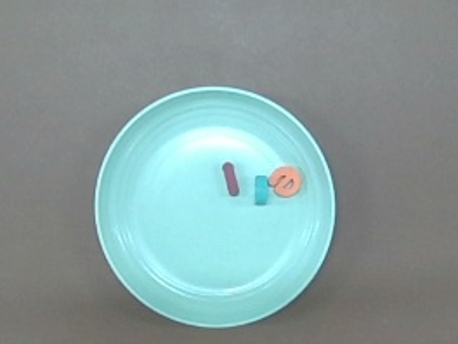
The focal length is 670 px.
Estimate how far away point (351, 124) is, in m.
0.56
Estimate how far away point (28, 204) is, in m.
0.58
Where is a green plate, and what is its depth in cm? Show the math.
Pixel: (176, 266)
Edge pixels: (94, 207), (335, 207)
Apparent span = 335 − 94 = 241 px
Actual span ≈ 19.8 cm
Depth = focal length × actual span ÷ apparent span = 670 × 19.8 ÷ 241 = 55.0 cm
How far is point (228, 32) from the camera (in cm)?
54.9
